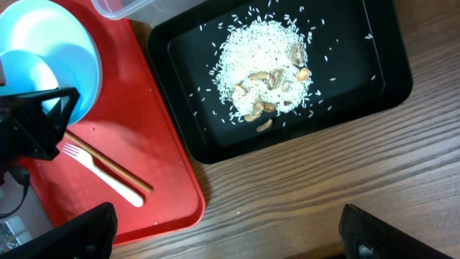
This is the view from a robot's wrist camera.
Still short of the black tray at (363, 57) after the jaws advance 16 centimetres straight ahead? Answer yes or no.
Yes.
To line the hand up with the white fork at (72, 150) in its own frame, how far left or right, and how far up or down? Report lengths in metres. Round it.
Left by 0.26 metres and down by 0.12 metres.
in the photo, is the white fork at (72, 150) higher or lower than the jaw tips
Higher.
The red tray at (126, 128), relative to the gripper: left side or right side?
Left.
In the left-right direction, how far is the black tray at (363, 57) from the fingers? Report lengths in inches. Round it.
Right by 6 inches.
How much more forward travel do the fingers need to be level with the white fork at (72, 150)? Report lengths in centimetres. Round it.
About 26 centimetres.
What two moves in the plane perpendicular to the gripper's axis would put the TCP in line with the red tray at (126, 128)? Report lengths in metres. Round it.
Left by 0.16 metres and down by 0.08 metres.
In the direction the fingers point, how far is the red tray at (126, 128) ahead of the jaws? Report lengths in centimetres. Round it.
About 26 centimetres.
